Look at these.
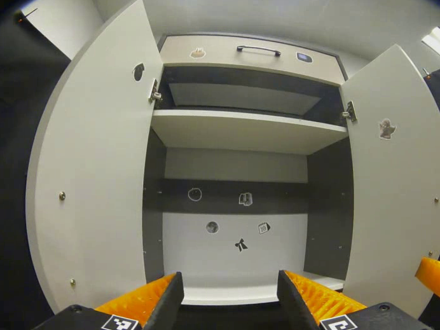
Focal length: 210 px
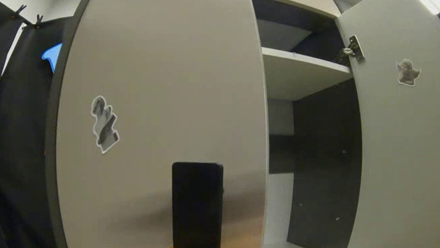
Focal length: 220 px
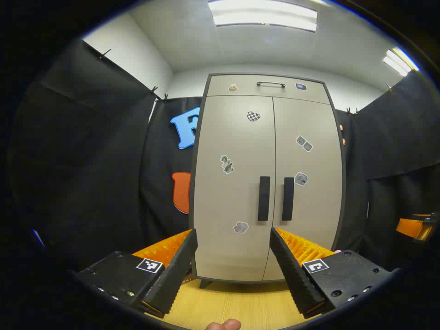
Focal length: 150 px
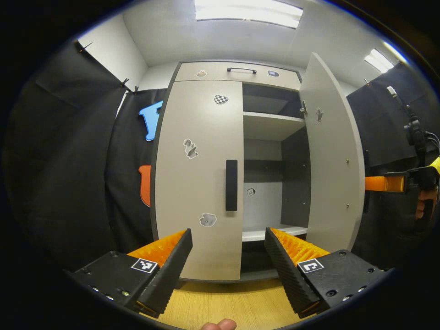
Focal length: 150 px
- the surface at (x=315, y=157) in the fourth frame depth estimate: 15.0in.
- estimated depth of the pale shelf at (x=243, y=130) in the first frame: 18.2in.
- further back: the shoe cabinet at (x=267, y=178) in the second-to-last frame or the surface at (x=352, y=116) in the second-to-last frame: The surface at (x=352, y=116) in the second-to-last frame.
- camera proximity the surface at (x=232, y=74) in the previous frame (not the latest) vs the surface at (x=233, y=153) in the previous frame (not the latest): The surface at (x=233, y=153) in the previous frame (not the latest).
